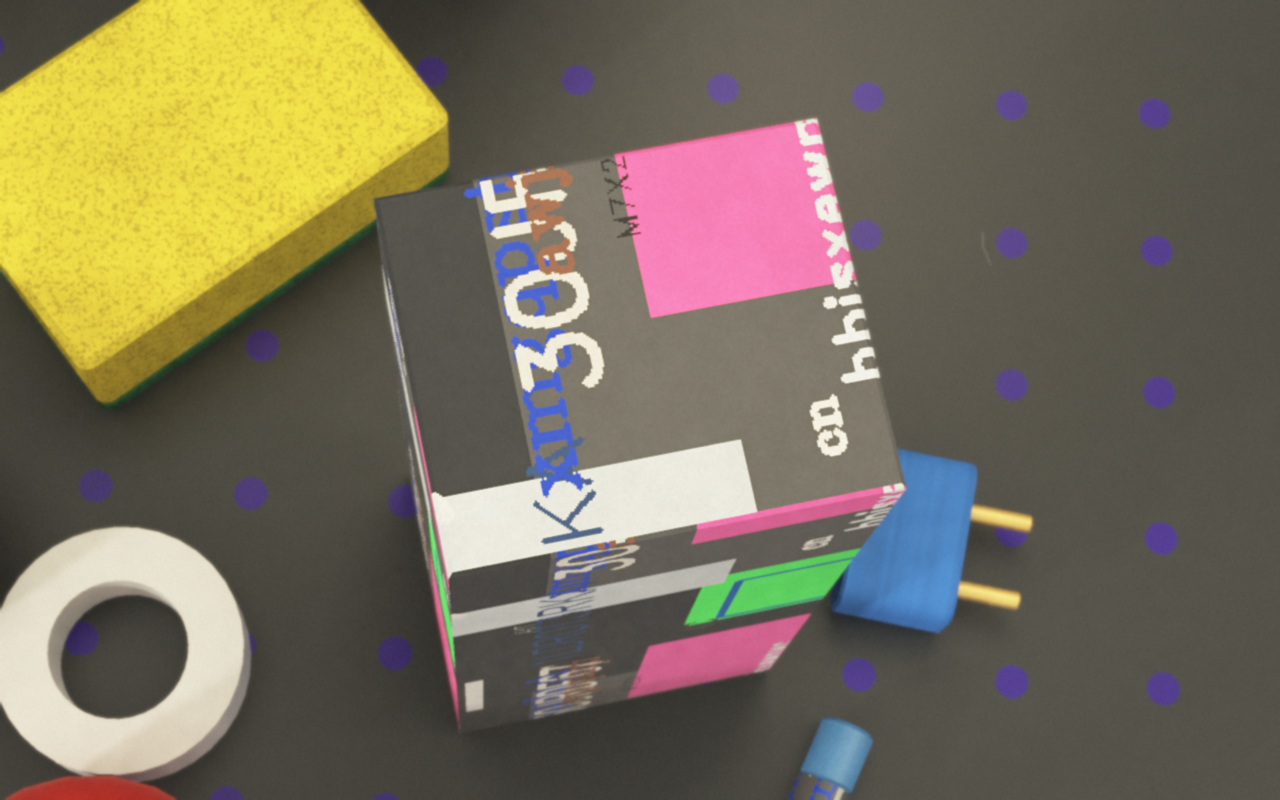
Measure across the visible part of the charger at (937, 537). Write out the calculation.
True span ≈ 4.0 cm
Edges: (919, 628), (953, 460)
Apparent span = sqrt((953 - 919)^2 + (628 - 460)^2) = 171 px
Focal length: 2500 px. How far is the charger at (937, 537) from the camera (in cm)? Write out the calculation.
Depth = focal length * true span / apparent span = 2500 * 4.0 / 171 = 58.5 cm
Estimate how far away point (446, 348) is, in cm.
40.2
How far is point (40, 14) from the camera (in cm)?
62.9
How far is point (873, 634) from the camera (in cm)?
60.2
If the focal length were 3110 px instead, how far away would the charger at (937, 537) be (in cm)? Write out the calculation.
Depth = focal length * true span / apparent span = 3110 * 4.0 / 171 = 72.7 cm
